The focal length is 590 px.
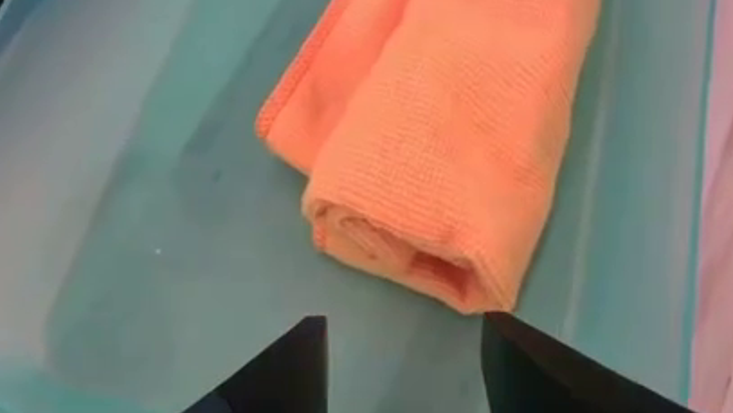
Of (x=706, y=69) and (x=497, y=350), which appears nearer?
(x=497, y=350)

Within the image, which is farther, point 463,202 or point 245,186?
point 245,186

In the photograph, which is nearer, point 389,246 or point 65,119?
point 389,246

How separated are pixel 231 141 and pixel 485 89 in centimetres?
9.8

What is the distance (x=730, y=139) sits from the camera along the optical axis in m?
0.21

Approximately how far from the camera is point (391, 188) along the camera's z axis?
149 millimetres

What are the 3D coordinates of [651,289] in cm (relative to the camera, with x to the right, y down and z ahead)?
(9.3, 2.7, 19.1)

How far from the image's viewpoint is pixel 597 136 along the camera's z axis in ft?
0.70

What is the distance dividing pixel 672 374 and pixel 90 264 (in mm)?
193

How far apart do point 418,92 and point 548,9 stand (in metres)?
0.05

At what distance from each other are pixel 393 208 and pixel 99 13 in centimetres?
16.9

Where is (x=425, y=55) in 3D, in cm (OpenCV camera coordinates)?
(1.6, -4.1, 16.2)

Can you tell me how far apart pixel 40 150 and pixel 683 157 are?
9.23 inches

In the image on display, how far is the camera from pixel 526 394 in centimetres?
8.4

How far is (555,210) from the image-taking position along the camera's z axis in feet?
0.67

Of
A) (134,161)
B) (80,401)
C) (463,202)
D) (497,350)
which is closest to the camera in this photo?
(497,350)

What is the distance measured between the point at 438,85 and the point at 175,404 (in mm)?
124

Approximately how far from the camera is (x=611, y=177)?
0.682ft

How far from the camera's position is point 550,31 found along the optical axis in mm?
174

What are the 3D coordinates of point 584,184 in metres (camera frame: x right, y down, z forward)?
(0.076, -0.007, 0.207)

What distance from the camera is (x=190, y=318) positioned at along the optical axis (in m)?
0.19

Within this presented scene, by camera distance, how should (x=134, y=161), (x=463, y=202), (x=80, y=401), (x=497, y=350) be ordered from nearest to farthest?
1. (x=497, y=350)
2. (x=463, y=202)
3. (x=80, y=401)
4. (x=134, y=161)

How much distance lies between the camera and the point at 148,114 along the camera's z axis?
22.0 centimetres
